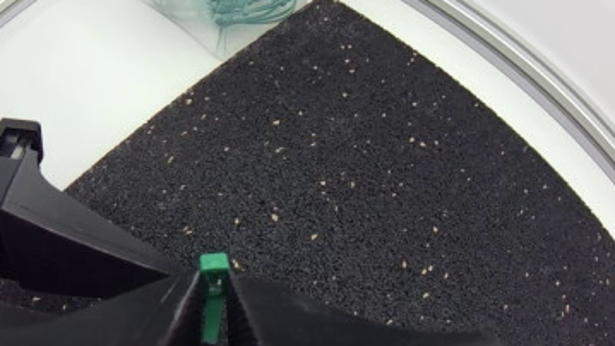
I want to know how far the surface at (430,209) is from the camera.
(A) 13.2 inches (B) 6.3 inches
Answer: A
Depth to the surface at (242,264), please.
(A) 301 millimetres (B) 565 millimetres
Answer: A
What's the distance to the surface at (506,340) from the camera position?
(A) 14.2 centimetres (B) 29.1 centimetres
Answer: B
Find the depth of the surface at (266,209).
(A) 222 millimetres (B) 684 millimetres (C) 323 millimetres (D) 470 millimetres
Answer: C
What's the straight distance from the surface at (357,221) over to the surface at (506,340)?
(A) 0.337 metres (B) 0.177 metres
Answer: B
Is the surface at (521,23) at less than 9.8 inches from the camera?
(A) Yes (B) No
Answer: B
